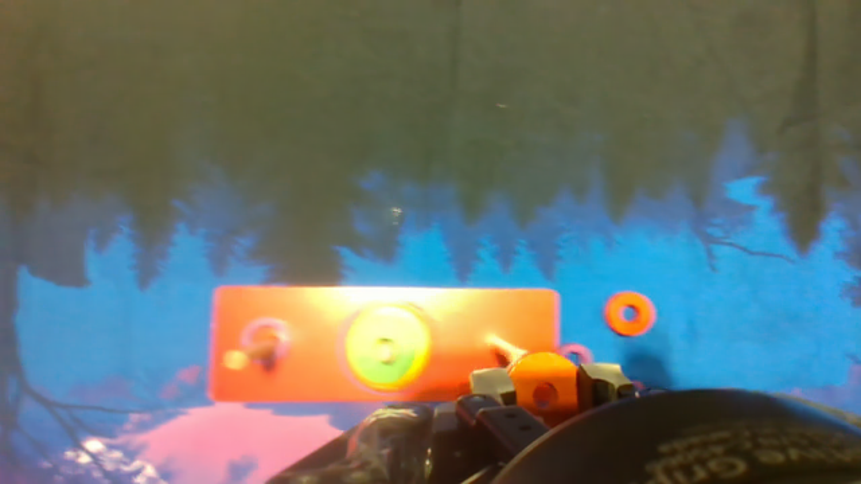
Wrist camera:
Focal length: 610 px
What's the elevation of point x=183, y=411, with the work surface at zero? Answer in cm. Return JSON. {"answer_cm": 0.0}
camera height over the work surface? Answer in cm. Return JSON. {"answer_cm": 33.2}
